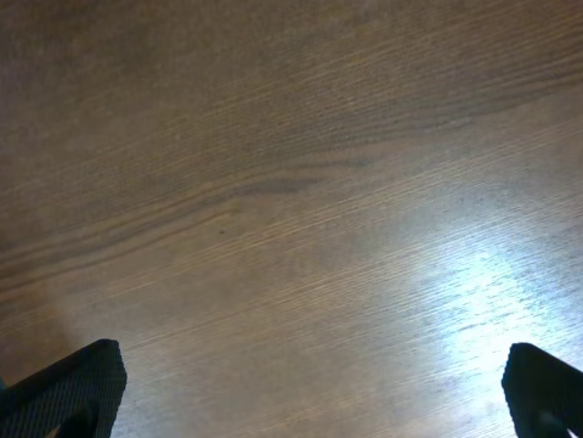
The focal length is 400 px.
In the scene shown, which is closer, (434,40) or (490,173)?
(434,40)

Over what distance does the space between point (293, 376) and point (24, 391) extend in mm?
270

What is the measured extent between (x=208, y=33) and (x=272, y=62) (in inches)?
1.76

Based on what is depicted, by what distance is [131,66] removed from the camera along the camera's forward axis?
0.856ft

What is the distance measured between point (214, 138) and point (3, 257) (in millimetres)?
176

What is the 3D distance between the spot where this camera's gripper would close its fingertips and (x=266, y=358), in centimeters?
23.2

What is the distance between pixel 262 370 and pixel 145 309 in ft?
0.34

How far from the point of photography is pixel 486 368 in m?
0.32

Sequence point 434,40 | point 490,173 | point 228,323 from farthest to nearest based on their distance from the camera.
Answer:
point 228,323 > point 490,173 > point 434,40

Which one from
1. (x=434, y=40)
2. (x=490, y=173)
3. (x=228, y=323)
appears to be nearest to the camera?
(x=434, y=40)

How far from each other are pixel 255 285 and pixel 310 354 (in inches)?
2.87

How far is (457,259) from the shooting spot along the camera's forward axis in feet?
0.96

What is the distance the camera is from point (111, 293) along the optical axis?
0.30 meters

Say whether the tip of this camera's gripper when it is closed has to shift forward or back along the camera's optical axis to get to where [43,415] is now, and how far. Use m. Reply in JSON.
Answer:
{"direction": "back", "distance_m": 0.024}

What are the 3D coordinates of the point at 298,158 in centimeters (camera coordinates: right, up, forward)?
(0.5, 4.2, 27.5)

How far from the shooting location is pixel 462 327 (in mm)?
307

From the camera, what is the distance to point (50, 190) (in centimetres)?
28.1

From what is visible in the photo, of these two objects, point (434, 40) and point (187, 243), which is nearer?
point (434, 40)

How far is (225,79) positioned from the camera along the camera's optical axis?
0.861 ft

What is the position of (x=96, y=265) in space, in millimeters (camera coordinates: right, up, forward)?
(-141, -34, 294)

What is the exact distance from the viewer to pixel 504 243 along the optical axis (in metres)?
0.29

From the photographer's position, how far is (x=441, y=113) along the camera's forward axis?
0.27 meters

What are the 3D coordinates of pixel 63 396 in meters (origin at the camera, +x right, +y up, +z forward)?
(-0.043, -0.033, 0.076)

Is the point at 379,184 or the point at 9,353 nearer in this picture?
the point at 379,184

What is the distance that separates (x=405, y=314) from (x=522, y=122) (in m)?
0.17

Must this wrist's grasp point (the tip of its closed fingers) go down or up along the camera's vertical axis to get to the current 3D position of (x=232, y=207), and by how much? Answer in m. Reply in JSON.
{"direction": "up", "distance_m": 0.043}

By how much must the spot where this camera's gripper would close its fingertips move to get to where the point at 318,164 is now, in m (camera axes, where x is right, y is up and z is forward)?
(0.014, 0.072, 0.181)
